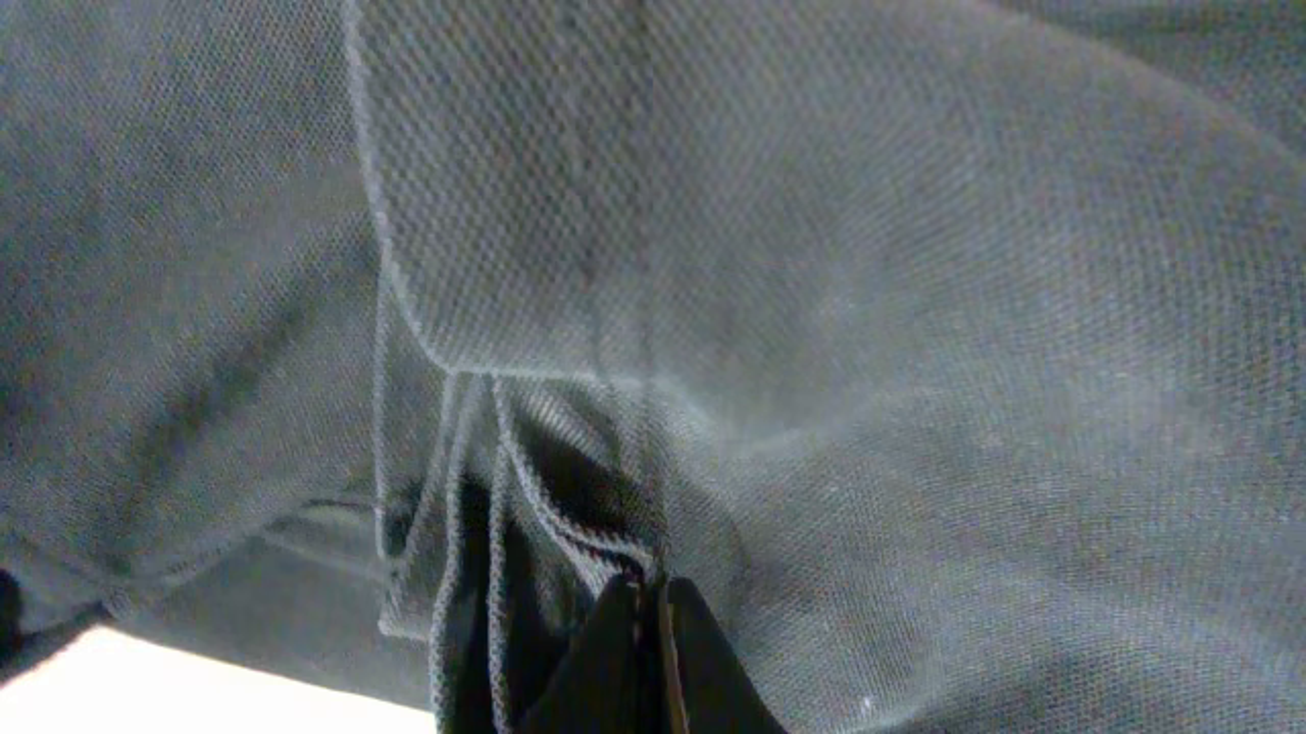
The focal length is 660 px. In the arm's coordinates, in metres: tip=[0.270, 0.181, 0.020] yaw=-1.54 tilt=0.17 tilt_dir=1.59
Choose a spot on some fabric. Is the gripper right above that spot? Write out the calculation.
Fabric: pixel (772, 298)
Spot straight below the gripper: (661, 543)
Gap right in the picture ≈ 0.014 m
Gap up in the picture ≈ 0.043 m
Picture right, in the arm's axes = (cos(yaw), sin(yaw)) = (cos(-1.54), sin(-1.54)) = (0.031, -1.000)
Picture up, in the arm's axes = (-sin(yaw), cos(yaw)) = (1.000, 0.031)
Move = gap right · picture right + gap up · picture up = 0.014 · (0.031, -1.000) + 0.043 · (1.000, 0.031) = (0.043, -0.013) m
Goal = tip + move = (0.270, 0.181) + (0.043, -0.013) = (0.313, 0.168) m
Length of the move = √(0.043² + (-0.013)²) = 0.045 m
Lined up (within 0.02 m)? 0.045 ≥ 0.02, so no
